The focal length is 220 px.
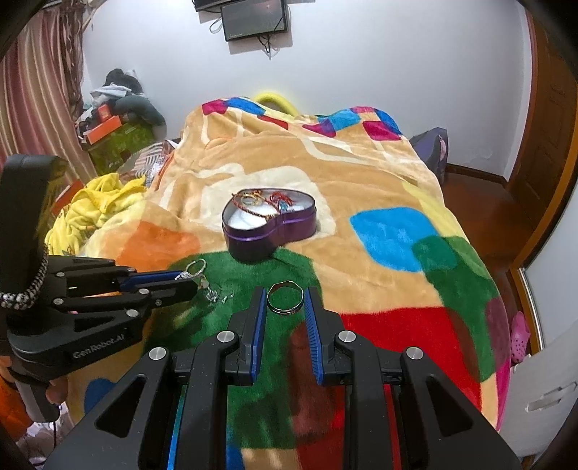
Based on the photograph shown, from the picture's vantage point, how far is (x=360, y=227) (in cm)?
23.6

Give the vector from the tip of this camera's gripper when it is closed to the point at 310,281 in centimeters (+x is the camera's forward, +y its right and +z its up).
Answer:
(5.6, 2.3, 0.1)

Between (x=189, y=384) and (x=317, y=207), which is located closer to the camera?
(x=189, y=384)

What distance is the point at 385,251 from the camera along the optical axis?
0.20m

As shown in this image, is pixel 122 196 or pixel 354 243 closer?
pixel 354 243

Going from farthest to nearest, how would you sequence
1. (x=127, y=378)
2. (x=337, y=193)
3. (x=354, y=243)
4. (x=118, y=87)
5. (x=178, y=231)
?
1. (x=118, y=87)
2. (x=337, y=193)
3. (x=178, y=231)
4. (x=354, y=243)
5. (x=127, y=378)

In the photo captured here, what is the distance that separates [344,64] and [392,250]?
4.606 ft

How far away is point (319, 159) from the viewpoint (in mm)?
349

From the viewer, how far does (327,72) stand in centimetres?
109.9

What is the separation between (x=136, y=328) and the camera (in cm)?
9.3

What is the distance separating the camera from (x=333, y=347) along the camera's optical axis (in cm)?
7.4

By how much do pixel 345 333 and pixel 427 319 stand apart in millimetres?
112

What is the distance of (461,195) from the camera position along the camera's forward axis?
1175 mm

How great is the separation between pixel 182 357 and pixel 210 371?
0.65 inches

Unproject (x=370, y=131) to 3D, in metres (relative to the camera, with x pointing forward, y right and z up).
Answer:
(0.616, 0.285, 0.345)

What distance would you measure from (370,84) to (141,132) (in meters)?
1.73

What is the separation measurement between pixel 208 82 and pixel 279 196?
1525 millimetres

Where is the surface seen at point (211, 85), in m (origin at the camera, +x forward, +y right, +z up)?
(1.260, -0.500, 1.091)

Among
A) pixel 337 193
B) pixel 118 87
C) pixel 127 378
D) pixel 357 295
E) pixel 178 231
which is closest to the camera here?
pixel 127 378

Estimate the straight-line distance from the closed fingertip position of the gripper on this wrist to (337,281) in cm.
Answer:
6.6

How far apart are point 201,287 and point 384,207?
0.752ft

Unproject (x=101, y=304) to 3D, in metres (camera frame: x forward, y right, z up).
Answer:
(0.091, -0.101, -0.037)

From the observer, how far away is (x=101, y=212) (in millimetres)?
530

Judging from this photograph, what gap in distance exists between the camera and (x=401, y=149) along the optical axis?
1.808ft

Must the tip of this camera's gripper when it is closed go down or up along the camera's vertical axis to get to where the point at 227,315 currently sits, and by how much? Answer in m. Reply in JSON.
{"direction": "down", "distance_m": 0.027}

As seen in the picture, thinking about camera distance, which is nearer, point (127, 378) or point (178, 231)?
point (127, 378)

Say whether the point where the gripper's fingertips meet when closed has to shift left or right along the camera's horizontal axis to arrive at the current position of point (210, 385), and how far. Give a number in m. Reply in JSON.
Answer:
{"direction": "left", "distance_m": 0.023}
